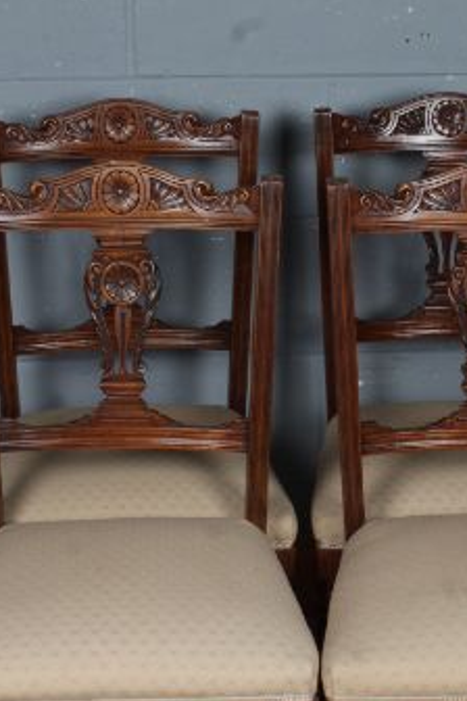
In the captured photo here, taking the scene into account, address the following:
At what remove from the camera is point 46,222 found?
2378 mm

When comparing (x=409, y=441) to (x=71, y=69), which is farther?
(x=71, y=69)

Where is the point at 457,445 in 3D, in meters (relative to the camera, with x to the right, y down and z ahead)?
(0.31, 0.13, 2.45)

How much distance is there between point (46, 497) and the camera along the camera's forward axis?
101 inches

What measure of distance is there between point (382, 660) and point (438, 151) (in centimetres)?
108

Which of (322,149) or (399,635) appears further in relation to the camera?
(322,149)

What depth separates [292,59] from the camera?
9.89 feet

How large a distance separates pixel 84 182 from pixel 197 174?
66cm

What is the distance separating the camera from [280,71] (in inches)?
119

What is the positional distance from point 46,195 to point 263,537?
1.80 feet

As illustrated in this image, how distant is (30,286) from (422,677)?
1.26m

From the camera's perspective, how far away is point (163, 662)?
2078 mm

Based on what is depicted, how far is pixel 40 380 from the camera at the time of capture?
3.15 metres

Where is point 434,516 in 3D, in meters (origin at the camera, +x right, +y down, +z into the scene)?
(0.28, 0.23, 2.45)

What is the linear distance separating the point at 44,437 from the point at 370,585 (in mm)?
535

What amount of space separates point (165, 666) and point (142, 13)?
1.31 m

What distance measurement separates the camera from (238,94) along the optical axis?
302cm

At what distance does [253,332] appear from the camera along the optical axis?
2.41 m

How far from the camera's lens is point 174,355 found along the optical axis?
313 cm

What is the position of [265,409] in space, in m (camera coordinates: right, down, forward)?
(0.05, 0.08, 2.45)

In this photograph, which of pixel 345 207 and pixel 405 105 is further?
pixel 405 105
